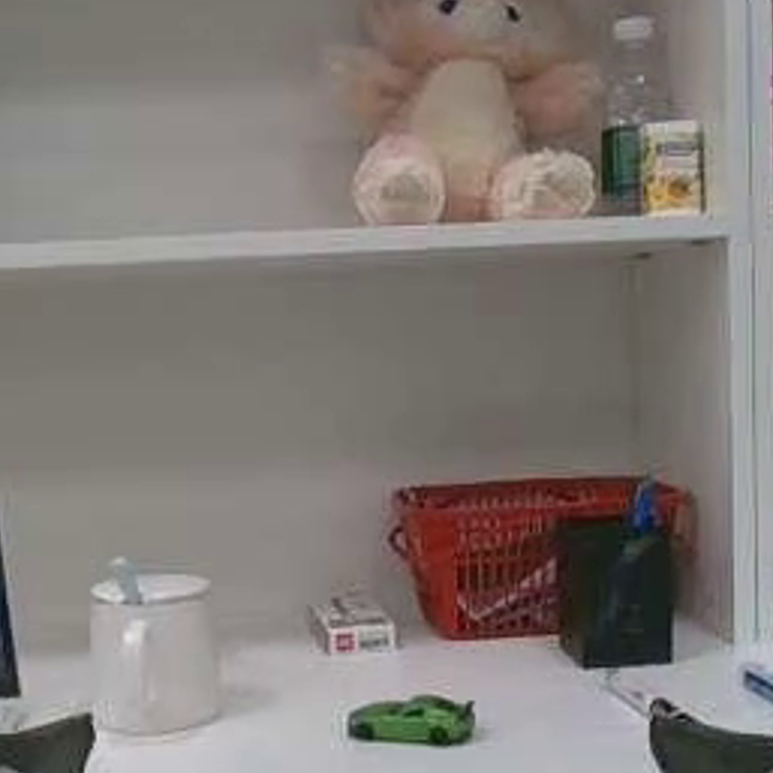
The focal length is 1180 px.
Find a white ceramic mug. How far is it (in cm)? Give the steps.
Position in the image: (154, 657)
Edges: (91, 649), (215, 649)
Span in the image = 215 - 91 = 124 px
Physical span ~ 8.5 cm
Depth = focal length * physical span / span in the image = 1180 * 8.5 / 124 = 80.9 cm
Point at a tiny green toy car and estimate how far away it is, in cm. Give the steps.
Position in the image: (413, 720)
Edges: (350, 720), (473, 720)
Span in the image = 473 - 350 = 123 px
Physical span ~ 8.0 cm
Depth = focal length * physical span / span in the image = 1180 * 8.0 / 123 = 76.7 cm
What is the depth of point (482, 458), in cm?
117.2
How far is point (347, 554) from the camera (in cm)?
117.3
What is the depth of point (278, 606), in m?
1.172
